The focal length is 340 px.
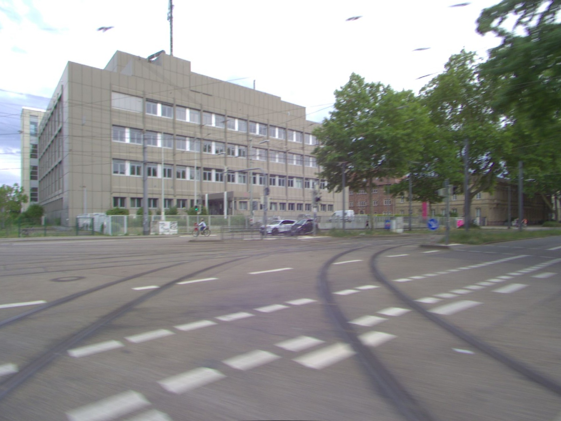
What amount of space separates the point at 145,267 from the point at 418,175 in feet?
126

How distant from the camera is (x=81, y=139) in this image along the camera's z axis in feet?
153

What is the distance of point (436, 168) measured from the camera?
41437mm

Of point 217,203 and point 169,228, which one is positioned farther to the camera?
point 217,203

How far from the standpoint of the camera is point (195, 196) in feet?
187

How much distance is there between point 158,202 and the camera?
53.4m

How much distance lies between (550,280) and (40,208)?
66.7m

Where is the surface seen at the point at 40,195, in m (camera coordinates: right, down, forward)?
(-53.49, -3.19, 76.65)

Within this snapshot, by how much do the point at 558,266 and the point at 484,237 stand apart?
448 inches

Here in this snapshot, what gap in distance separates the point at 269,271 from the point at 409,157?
95.3 ft

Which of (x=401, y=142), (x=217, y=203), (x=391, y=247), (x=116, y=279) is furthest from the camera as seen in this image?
(x=217, y=203)

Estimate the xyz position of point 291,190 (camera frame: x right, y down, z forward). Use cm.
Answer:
(234, -389, 7069)

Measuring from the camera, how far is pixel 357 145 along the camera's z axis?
31303mm

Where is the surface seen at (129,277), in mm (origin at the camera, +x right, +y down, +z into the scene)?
(-4035, 1725, 9128)

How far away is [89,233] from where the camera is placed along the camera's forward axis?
35330 mm

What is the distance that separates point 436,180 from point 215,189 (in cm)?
3552

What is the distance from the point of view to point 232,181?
62.0 metres

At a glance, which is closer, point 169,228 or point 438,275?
point 438,275

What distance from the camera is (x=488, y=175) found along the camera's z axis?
166ft

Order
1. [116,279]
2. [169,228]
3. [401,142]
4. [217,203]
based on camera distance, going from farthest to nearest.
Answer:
[217,203], [169,228], [401,142], [116,279]

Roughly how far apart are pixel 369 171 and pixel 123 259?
26.2m

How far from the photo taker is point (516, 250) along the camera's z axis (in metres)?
18.1

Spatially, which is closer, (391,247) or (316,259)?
(316,259)
